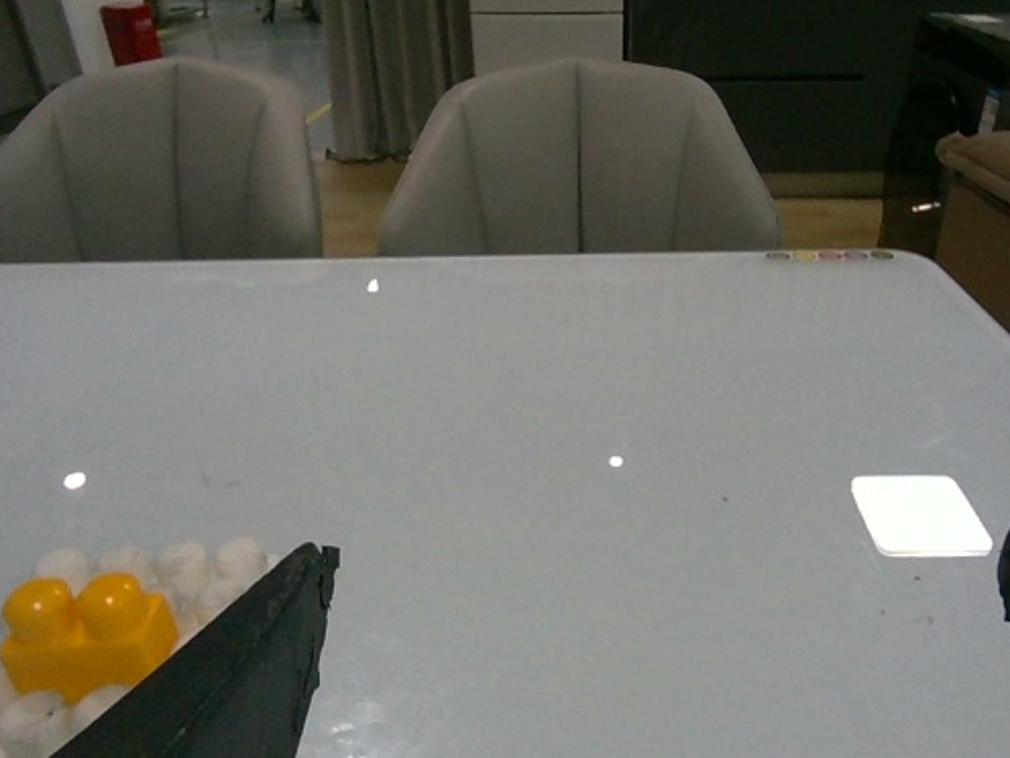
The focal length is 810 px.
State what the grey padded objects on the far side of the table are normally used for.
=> They are normally used for sitting on.
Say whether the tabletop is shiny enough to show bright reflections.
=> Yes, it is.
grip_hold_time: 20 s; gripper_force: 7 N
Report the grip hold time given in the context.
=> 20 s
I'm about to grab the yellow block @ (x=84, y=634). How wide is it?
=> about 1.9 inches
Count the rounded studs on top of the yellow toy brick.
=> Two studs.
